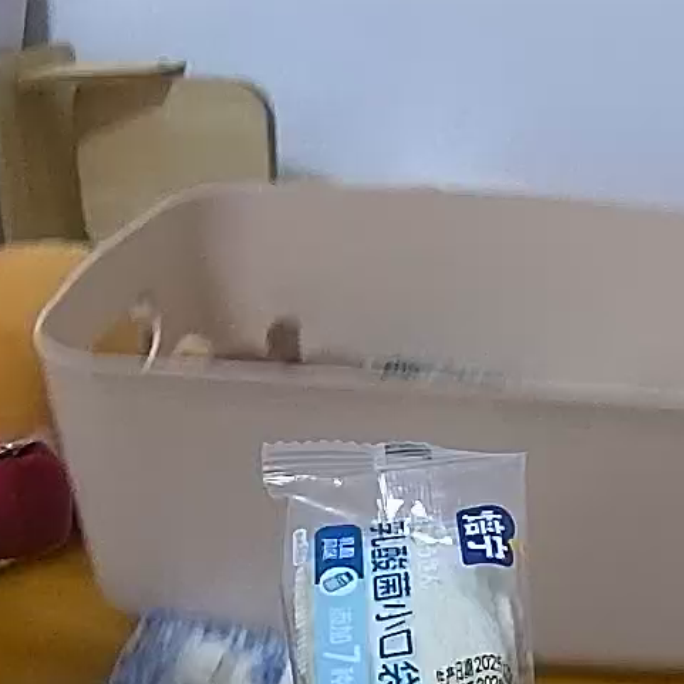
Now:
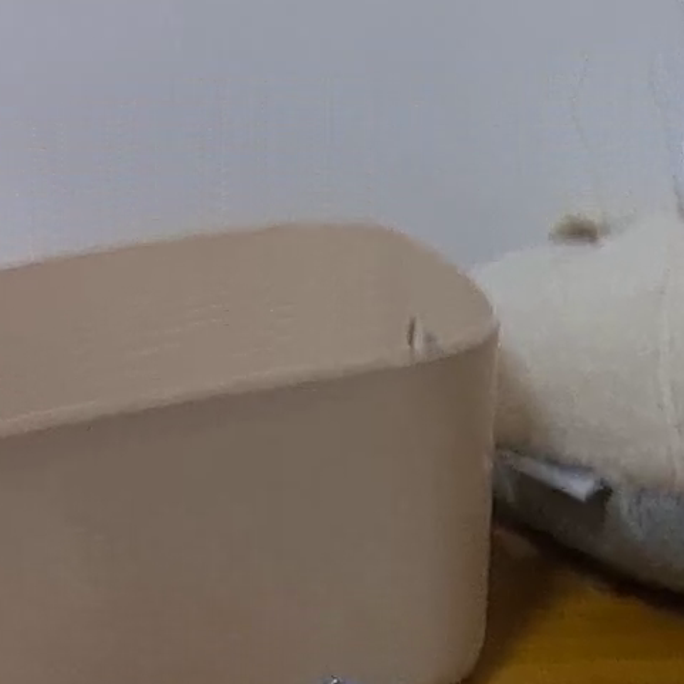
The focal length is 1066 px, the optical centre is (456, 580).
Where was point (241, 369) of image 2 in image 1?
[658, 332]
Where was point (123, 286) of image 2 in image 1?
[572, 236]
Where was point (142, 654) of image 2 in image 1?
[559, 586]
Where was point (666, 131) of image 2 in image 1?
out of view
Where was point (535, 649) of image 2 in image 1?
out of view
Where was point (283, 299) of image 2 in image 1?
out of view
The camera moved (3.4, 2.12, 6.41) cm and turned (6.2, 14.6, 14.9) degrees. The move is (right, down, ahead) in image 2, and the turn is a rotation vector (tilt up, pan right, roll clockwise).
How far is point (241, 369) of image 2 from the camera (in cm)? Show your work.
Match in image 1: (658, 332)
Lens distortion: too large to triangulate
Depth: about 43.5 cm
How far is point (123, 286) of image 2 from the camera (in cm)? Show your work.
Match in image 1: (572, 236)
Lens distortion: too large to triangulate
Depth: about 40.9 cm
